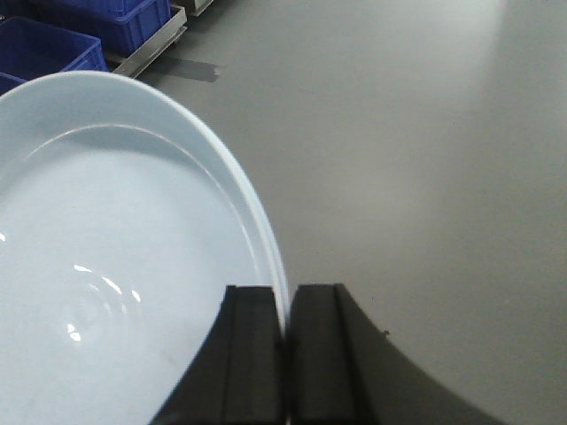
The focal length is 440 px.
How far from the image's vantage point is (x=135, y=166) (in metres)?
0.169

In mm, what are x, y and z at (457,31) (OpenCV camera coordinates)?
(804, -766, 2038)

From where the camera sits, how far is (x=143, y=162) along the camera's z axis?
0.167m

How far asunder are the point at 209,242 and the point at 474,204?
136.9 centimetres

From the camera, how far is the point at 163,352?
157mm

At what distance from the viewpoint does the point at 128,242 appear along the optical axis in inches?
6.60

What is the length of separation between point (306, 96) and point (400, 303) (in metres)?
1.019

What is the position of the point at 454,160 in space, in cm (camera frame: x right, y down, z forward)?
(58.4, -12.6, 150.5)

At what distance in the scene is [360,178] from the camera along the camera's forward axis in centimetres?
151.7

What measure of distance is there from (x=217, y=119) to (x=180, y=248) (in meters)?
1.753

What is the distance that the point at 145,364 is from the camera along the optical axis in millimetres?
157

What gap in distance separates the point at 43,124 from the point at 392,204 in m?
1.327

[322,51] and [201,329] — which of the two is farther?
[322,51]

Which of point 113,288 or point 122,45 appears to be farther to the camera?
point 122,45

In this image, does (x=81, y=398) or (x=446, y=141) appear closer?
(x=81, y=398)

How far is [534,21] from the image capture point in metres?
1.996

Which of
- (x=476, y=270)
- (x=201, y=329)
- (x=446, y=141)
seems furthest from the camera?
(x=446, y=141)

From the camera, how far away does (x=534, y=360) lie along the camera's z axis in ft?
3.443

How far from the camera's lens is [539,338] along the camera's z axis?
108.1 cm

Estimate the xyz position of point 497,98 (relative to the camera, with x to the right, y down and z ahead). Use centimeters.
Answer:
(81.5, -37.6, 168.2)

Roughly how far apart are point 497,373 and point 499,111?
98.8 cm

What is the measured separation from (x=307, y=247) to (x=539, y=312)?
2.083ft

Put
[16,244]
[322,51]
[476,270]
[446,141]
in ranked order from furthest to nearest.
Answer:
1. [322,51]
2. [446,141]
3. [476,270]
4. [16,244]
